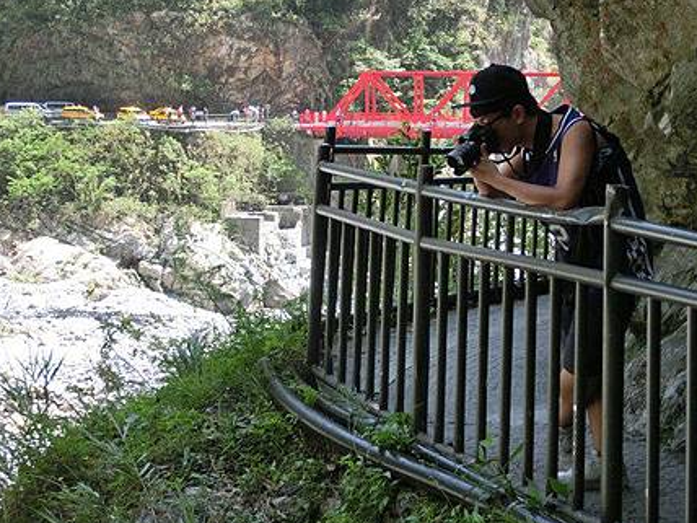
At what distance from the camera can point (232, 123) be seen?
41.1 meters

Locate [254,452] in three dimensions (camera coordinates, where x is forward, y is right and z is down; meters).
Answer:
(4.43, -0.38, 0.76)

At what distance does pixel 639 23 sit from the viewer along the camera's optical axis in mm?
6177

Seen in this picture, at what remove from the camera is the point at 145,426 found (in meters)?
4.91

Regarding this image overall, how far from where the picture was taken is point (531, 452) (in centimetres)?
326

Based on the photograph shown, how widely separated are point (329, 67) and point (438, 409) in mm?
41524

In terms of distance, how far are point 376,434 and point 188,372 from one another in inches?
87.4

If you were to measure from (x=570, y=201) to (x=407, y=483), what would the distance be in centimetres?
113

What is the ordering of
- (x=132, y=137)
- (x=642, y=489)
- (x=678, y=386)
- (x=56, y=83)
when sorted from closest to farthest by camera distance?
(x=642, y=489) < (x=678, y=386) < (x=132, y=137) < (x=56, y=83)

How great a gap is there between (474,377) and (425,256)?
1.25 meters

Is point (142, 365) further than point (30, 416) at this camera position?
Yes

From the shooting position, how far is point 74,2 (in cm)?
4358

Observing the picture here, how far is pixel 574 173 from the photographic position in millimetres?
3146

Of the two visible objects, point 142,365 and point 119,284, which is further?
point 119,284

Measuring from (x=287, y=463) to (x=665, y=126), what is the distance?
294cm

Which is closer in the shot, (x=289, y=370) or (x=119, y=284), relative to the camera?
(x=289, y=370)

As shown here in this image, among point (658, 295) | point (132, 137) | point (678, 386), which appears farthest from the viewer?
point (132, 137)

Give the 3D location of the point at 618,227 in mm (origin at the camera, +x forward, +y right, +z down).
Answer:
(2756, 670, -85)

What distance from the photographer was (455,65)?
44.3 meters

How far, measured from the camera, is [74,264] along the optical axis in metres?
31.9

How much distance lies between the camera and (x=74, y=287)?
95.0 feet

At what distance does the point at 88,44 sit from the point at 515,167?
4286 centimetres

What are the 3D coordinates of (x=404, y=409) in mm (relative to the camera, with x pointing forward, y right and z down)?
(4008, 203, 536)
